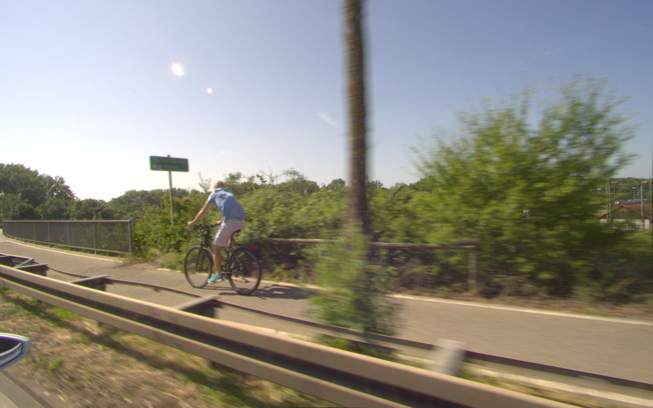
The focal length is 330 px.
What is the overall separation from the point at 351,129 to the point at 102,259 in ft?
29.6

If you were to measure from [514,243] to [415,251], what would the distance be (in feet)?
4.66

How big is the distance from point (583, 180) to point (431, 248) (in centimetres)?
219

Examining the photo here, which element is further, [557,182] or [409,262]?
[409,262]

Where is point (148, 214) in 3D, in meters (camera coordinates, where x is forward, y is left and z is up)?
(9.44, 5.05, -0.10)

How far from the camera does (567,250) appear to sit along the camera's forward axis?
4.83 meters

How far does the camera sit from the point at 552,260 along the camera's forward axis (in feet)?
14.7

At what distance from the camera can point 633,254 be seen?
17.9 ft

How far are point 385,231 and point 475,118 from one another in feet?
7.29

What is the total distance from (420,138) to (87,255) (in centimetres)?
986

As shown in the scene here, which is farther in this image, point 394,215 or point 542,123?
point 394,215

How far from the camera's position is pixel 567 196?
420 cm

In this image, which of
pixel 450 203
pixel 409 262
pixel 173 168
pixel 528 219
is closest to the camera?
pixel 528 219

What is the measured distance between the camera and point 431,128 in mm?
5768

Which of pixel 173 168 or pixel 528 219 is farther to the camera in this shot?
pixel 173 168

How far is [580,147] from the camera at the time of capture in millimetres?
4499

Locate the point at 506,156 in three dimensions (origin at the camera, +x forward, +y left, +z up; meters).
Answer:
(4.60, -2.48, 0.71)

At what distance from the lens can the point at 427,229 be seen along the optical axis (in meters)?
6.06

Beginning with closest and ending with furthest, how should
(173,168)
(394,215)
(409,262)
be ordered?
1. (409,262)
2. (394,215)
3. (173,168)

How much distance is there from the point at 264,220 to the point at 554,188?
4.84 meters

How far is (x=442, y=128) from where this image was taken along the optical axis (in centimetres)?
528

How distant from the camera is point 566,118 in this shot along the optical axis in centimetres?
454

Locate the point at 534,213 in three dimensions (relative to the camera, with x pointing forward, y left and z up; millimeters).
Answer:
(4792, -2980, -50)
